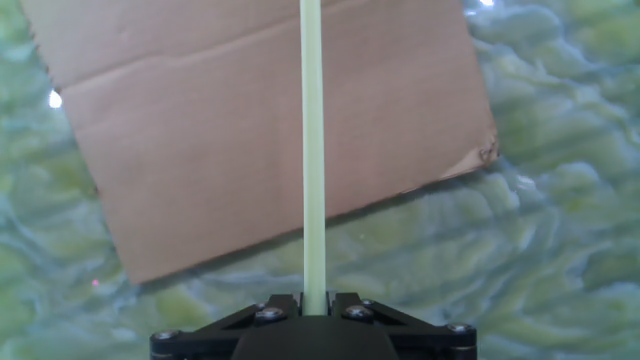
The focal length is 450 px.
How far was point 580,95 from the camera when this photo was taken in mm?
325

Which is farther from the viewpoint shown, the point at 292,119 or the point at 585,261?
the point at 585,261

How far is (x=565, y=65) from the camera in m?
0.321

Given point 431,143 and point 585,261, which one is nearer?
point 431,143

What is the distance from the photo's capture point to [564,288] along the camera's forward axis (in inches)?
13.70

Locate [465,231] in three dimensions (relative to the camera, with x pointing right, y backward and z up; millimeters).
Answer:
(107, -341, -42)

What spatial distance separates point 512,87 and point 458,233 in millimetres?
113

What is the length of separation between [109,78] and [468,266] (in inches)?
11.58

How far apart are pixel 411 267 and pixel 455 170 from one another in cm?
8.2

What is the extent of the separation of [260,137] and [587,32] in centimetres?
24.1

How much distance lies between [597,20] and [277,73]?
226mm

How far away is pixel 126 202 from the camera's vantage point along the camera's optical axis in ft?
1.065

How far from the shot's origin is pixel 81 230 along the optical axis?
0.338 meters

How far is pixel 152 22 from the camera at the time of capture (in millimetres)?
309

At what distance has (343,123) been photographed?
0.318m

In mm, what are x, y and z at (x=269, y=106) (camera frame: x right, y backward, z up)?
(-37, -316, 48)

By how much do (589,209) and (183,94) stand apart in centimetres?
30.7

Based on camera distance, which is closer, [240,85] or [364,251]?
[240,85]

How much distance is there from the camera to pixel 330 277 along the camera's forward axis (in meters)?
0.345

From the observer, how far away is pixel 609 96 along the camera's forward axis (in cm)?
32.5

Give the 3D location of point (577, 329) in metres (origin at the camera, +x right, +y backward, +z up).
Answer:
(0.198, -0.353, -0.120)
